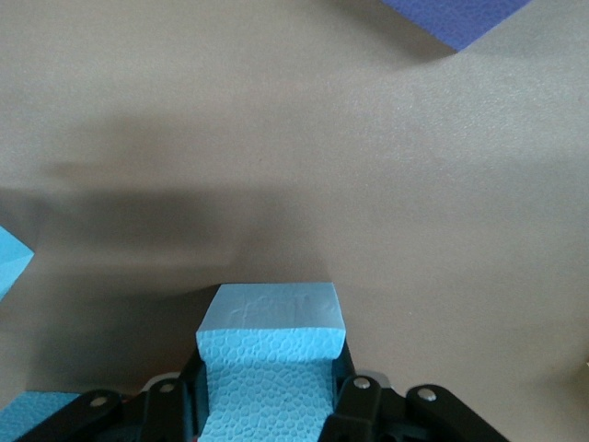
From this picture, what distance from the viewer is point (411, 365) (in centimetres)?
19.4

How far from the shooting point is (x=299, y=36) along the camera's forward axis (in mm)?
167

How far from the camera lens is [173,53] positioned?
0.172 meters

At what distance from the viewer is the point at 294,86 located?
0.171 meters

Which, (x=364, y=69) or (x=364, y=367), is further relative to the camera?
(x=364, y=367)

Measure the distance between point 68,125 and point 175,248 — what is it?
82 mm

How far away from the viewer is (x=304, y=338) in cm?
12.9

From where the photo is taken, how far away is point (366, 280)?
0.186 meters

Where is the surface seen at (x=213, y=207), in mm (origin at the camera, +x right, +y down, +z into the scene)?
(-42, -8, 181)

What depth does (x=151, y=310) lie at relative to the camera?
193mm

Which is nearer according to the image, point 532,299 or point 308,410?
point 308,410

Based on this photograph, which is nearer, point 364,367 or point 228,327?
point 228,327

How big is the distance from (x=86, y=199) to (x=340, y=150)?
0.133 meters

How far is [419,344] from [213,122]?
6.22 inches

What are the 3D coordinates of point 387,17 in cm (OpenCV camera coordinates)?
(4.2, -9.5, 16.4)

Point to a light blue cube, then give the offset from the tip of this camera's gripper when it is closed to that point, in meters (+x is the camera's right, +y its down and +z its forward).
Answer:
[272,354], offset (0.002, -0.011, -0.034)

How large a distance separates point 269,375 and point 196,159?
0.108 metres

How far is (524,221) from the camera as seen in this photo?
0.584 ft
